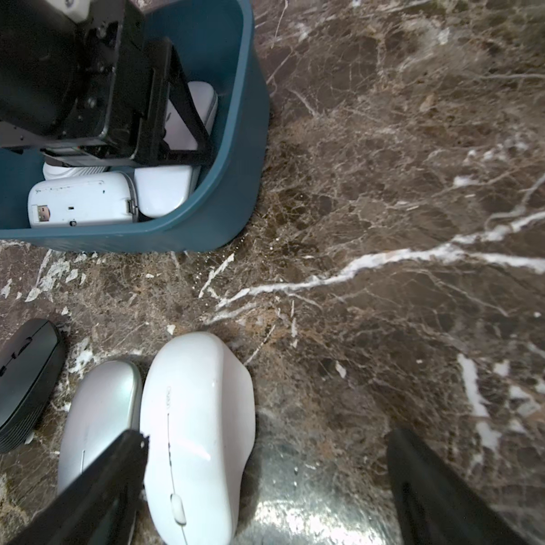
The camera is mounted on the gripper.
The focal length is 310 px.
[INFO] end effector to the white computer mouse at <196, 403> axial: 6 centimeters
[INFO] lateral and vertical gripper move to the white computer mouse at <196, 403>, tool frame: Left by 4 centimeters, then down by 4 centimeters
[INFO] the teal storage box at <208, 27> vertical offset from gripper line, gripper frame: Up by 14 centimeters
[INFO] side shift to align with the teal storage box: Left by 4 centimeters
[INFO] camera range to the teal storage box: 22 centimeters
